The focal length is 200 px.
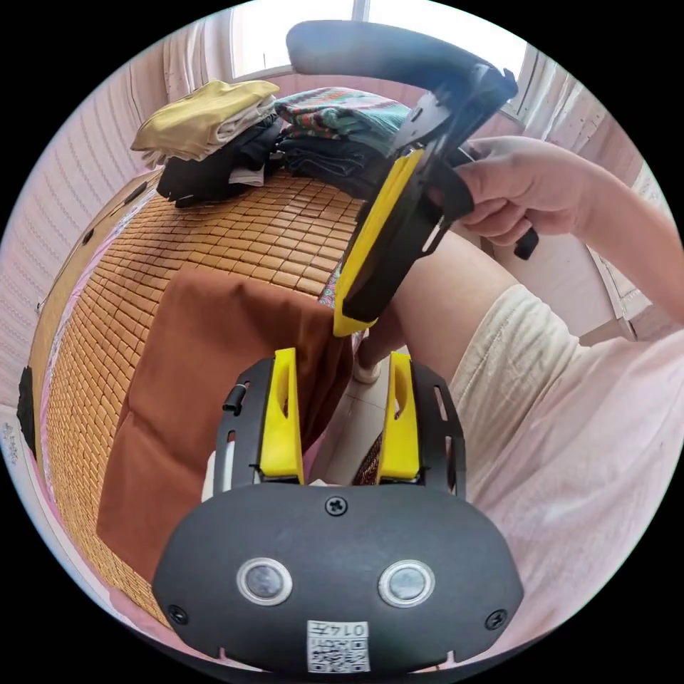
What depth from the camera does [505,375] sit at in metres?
0.15

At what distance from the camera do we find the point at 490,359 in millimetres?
164

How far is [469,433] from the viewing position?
6.36 inches

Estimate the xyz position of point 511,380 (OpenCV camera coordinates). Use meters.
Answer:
(0.150, 0.029, 0.142)

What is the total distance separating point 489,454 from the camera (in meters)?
0.14

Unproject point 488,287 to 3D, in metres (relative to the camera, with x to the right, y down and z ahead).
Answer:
(0.168, -0.071, 0.192)

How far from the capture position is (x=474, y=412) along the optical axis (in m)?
0.16

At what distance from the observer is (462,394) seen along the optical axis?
17.7 centimetres

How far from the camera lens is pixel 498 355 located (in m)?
0.16

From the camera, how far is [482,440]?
0.486 feet

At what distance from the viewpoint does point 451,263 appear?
22.7 centimetres
